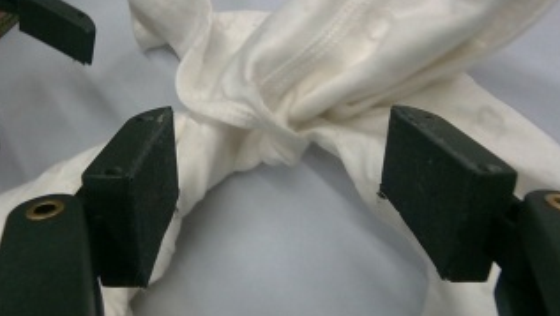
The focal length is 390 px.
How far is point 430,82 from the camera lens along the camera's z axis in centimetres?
16.1

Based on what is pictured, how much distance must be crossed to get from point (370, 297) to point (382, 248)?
0.020 metres

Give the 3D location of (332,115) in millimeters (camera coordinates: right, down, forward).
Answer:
(21, -17, 158)

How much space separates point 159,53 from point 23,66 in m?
0.128

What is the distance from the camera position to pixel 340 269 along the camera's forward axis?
161mm

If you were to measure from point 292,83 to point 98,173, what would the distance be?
0.097 m

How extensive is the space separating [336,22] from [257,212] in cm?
9.1

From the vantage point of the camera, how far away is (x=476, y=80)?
176 millimetres

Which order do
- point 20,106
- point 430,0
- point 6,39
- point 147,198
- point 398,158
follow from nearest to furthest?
point 147,198 → point 398,158 → point 430,0 → point 20,106 → point 6,39

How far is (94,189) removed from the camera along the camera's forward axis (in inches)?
2.77

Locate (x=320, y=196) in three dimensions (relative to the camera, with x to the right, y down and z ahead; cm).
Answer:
(1.8, 1.7, 17.6)

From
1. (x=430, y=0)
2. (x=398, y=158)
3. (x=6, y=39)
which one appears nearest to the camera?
(x=398, y=158)

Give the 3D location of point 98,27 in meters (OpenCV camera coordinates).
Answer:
(-0.139, -0.100, 0.279)

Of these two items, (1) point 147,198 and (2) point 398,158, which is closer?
(1) point 147,198

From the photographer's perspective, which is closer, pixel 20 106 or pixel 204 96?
pixel 204 96

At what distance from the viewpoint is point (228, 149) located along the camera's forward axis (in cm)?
16.8

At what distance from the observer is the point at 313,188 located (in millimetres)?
179

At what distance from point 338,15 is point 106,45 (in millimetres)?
192

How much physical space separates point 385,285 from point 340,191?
0.043 meters

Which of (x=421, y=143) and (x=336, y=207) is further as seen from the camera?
(x=336, y=207)

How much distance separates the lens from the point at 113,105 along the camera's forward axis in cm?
23.9

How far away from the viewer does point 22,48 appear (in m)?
0.296

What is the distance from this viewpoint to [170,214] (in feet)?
0.312
